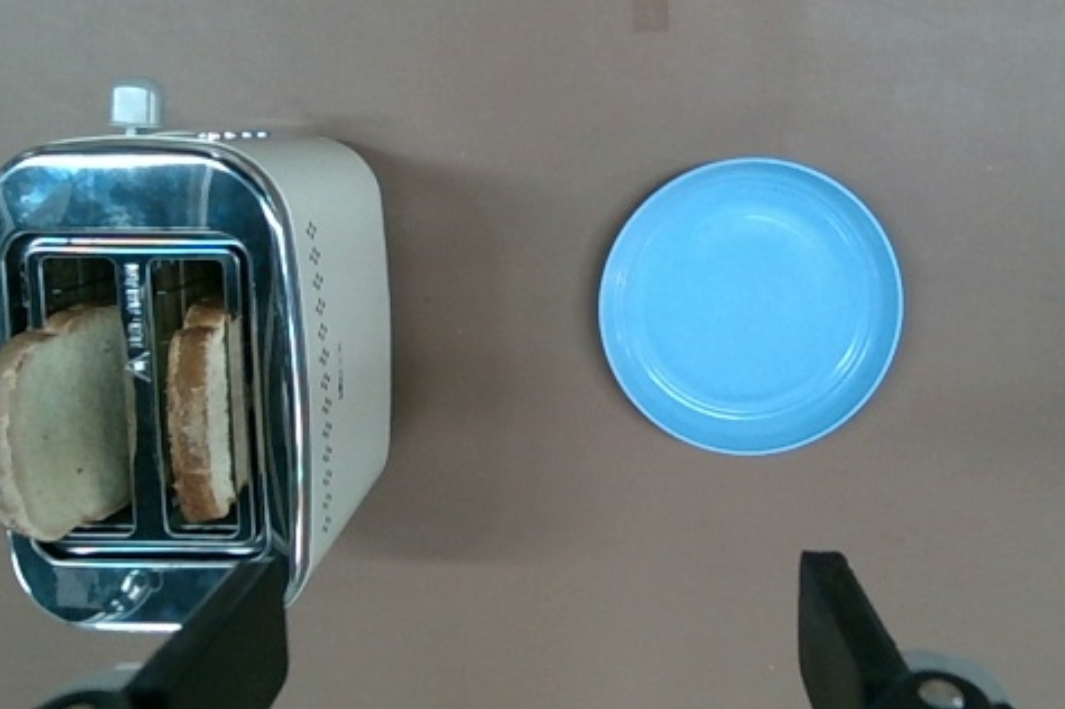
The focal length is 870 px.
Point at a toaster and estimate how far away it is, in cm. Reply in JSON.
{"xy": [151, 223], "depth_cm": 40.3}
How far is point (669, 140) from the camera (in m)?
0.578
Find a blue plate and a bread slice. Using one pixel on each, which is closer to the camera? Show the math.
Blue plate: at (754, 304), depth: about 58.5 cm
Bread slice: at (50, 404), depth: about 39.6 cm
Depths: 39.6 < 58.5
Closer to the camera: bread slice
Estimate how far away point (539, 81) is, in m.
0.573
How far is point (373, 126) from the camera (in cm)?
57.8
